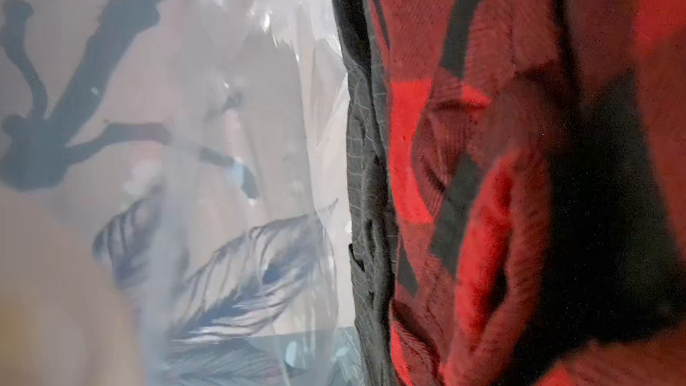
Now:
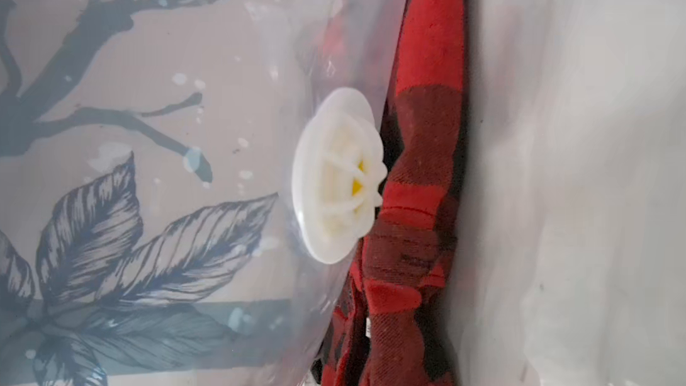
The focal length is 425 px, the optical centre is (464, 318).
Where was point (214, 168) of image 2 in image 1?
[260, 181]
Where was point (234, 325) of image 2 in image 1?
[291, 359]
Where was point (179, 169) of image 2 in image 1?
[222, 186]
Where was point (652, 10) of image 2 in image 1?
out of view
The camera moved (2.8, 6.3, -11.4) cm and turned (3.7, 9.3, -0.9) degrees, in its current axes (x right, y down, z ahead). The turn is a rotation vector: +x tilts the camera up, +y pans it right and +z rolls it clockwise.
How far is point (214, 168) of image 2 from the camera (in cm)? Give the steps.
In image 1: (260, 181)
Lens distortion: small, but non-square pixels can throw off triangulation
Estimated depth ~ 53.5 cm
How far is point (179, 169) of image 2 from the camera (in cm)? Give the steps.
In image 1: (222, 186)
Lens distortion: small, but non-square pixels can throw off triangulation
Estimated depth ~ 51.9 cm
